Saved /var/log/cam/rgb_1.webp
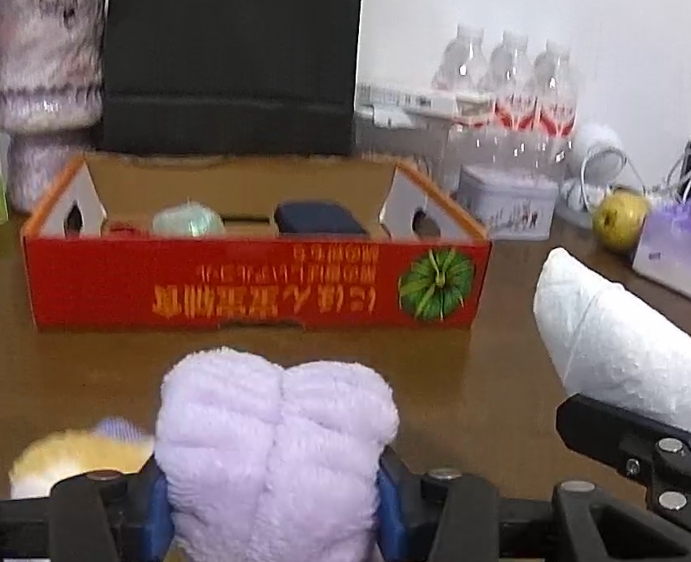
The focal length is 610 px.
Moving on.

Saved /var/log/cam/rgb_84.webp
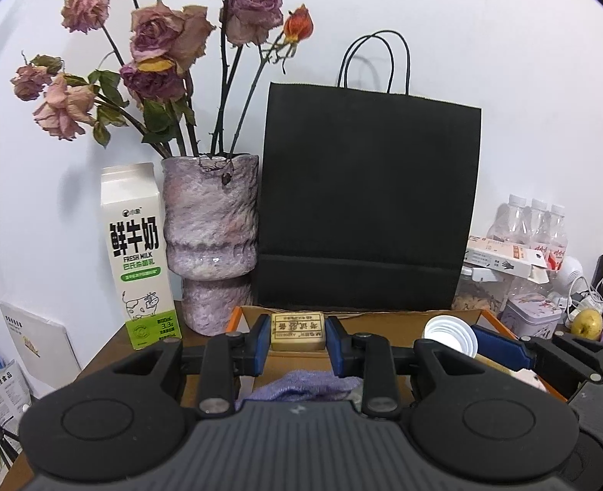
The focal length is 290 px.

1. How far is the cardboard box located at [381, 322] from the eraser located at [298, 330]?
22 cm.
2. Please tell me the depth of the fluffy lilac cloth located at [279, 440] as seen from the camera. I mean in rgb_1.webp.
12 cm.
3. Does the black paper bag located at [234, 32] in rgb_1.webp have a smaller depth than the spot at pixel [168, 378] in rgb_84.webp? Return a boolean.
False
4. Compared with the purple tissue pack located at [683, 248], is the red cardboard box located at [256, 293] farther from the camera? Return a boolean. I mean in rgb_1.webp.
False
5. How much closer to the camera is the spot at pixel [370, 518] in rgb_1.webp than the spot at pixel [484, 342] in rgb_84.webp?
4 cm.
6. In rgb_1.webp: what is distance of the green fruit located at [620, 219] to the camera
65 cm.
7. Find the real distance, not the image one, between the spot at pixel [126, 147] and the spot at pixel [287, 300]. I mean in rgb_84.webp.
38 cm.
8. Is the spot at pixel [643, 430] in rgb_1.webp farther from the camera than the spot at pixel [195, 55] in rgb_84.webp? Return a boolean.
False
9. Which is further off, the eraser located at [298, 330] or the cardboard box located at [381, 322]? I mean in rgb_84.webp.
The cardboard box.
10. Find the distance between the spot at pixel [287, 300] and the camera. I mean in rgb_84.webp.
35 cm.
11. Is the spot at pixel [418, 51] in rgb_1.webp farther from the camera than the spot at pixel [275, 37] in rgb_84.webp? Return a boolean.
True
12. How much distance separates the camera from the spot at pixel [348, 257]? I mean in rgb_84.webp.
33 cm.
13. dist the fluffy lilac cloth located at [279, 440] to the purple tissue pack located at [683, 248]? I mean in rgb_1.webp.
59 cm.
